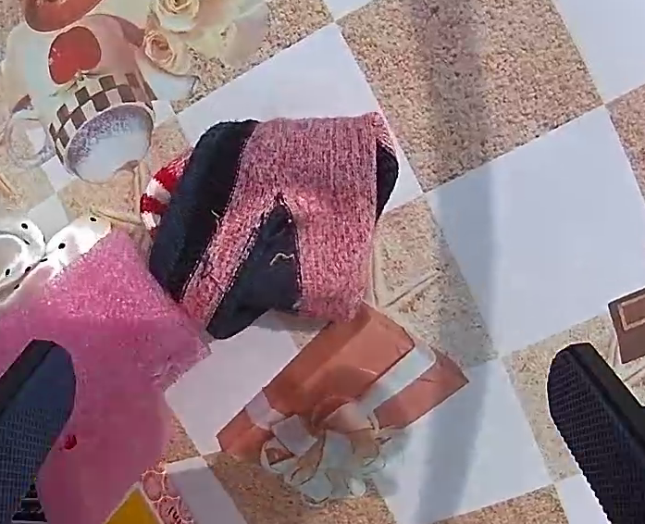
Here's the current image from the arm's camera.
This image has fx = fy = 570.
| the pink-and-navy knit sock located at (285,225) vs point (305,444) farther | point (305,444) |
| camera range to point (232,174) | 0.147 metres |
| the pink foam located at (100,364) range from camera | 0.146 metres |
